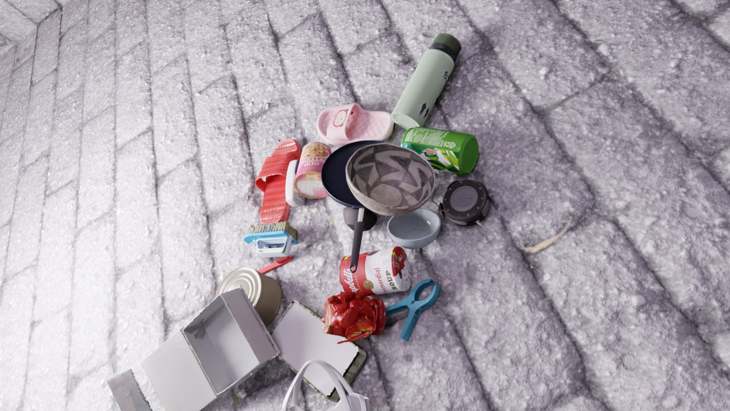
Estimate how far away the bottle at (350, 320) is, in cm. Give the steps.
Edge pixels: (322, 318), (385, 318)
Physical size ≈ 11.8 cm
Size in the image = 385 − 322 = 63 px
Focal length ≈ 520 px
Distance from the camera = focal length × physical size / size in the image = 520 × 11.8 / 63 = 97.4 cm
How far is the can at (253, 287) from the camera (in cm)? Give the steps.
Edge pixels: (225, 276), (278, 310)
Physical size ≈ 13.9 cm
Size in the image = √((278 − 225)² + (310 − 276)²) = 63 px
Distance from the camera = focal length × physical size / size in the image = 520 × 13.9 / 63 = 114.7 cm
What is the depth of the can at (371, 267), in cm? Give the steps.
Edge pixels: (339, 277), (410, 267)
Physical size ≈ 13.9 cm
Size in the image = √((410 − 339)² + (277 − 267)²) = 72 px
Distance from the camera = focal length × physical size / size in the image = 520 × 13.9 / 72 = 100.4 cm
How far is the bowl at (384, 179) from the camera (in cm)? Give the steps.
Edge pixels: (346, 179), (435, 179)
Physical size ≈ 17.8 cm
Size in the image = 435 − 346 = 89 px
Distance from the camera = focal length × physical size / size in the image = 520 × 17.8 / 89 = 104.0 cm
